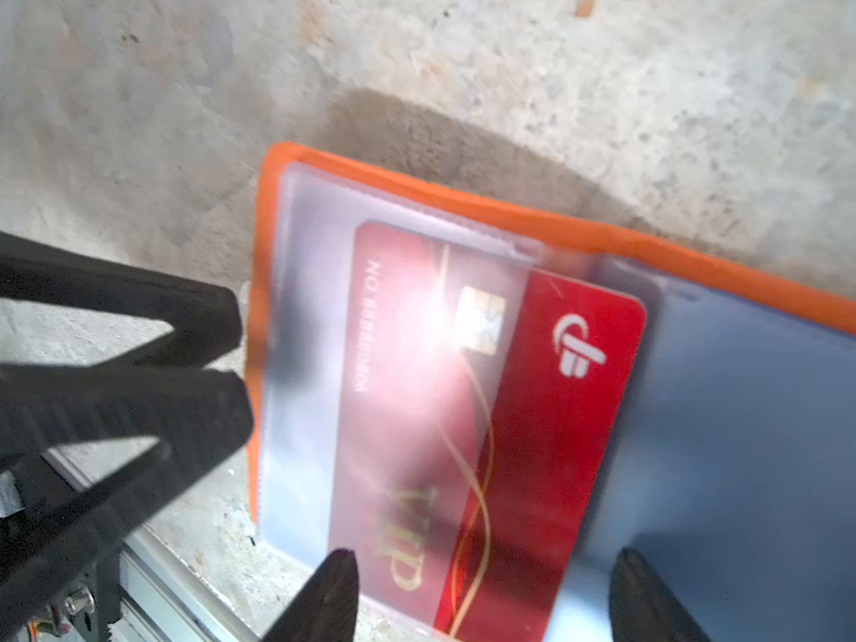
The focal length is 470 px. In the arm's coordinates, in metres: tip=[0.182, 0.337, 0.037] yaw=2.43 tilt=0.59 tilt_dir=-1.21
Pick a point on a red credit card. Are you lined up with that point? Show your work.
Red credit card: pixel (554, 436)
Spot straight below the gripper: (483, 560)
Gap right in the image ≈ 0.014 m
Gap up in the image ≈ 0.028 m
Image right, in the arm's axes = (cos(yaw), sin(yaw)) = (cos(2.43), sin(2.43)) = (-0.757, 0.653)
Image up, in the arm's axes = (-sin(yaw), cos(yaw)) = (-0.653, -0.757)
Move = gap right × image right + gap up × image up = 0.014 × (-0.757, 0.653) + 0.028 × (-0.653, -0.757) = (-0.029, -0.012) m
New position = tip + move = (0.182, 0.337) + (-0.029, -0.012) = (0.153, 0.325) m
Length of the move = √((-0.029)² + (-0.012)²) = 0.031 m
Lined up (within 0.02 m)? 0.031 ≥ 0.02, so no
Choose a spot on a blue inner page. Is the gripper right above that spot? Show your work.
Blue inner page: pixel (849, 436)
Spot straight below the gripper: (483, 560)
Gap right in the image ≈ 0.058 m
Gap up in the image ≈ 0.035 m
Image right, in the arm's axes = (cos(yaw), sin(yaw)) = (cos(2.43), sin(2.43)) = (-0.757, 0.653)
Image up, in the arm's axes = (-sin(yaw), cos(yaw)) = (-0.653, -0.757)
Move = gap right × image right + gap up × image up = 0.058 × (-0.757, 0.653) + 0.035 × (-0.653, -0.757) = (-0.067, 0.011) m
New position = tip + move = (0.182, 0.337) + (-0.067, 0.011) = (0.115, 0.348) m
Length of the move = √((-0.067)² + 0.011²) = 0.068 m
Lined up (within 0.02 m)? 0.068 ≥ 0.02, so no
